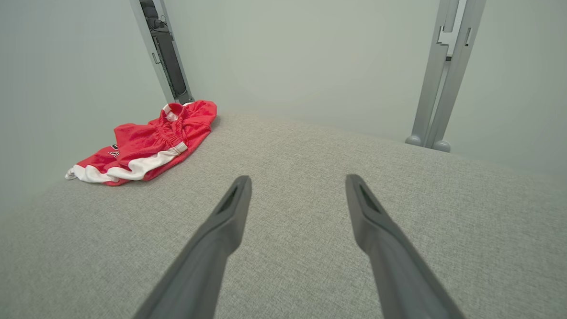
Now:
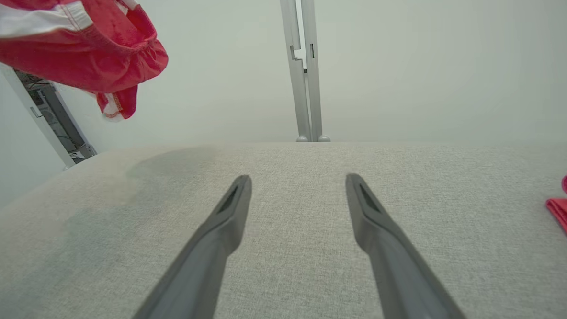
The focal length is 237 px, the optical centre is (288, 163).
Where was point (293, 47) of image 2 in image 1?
[444, 28]
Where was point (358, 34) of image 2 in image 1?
[542, 26]
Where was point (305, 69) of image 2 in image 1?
[449, 56]
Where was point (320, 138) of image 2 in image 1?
[437, 143]
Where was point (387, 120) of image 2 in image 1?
[540, 143]
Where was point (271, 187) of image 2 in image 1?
[427, 212]
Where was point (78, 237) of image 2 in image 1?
[200, 208]
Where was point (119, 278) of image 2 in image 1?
[250, 281]
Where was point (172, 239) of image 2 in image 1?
[309, 249]
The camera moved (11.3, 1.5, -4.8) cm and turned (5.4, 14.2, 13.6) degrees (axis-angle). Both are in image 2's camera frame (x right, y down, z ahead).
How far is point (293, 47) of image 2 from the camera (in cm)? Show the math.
Match in image 1: (444, 28)
Lens distortion: small
Without the rotation = (444, 28) rotated by (-5.4, -14.2, -13.6) degrees = (339, 46)
Parallax in x = 339 − 293 = 46 px
Pixels from centre = 339 − 288 = 51 px
Depth = (focal length × move right − pixels from centre × move ahead) ÷ parallax = (237 × 11.3 − 51 × (-4.8)) ÷ 46 = (2678.1 − (-244.8)) ÷ 46 = 2922.9 ÷ 46 = 63.5 cm
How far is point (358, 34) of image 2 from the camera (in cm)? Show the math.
Match in image 1: (542, 26)
Lens distortion: too large to triangulate
Depth ≈ 57.3 cm
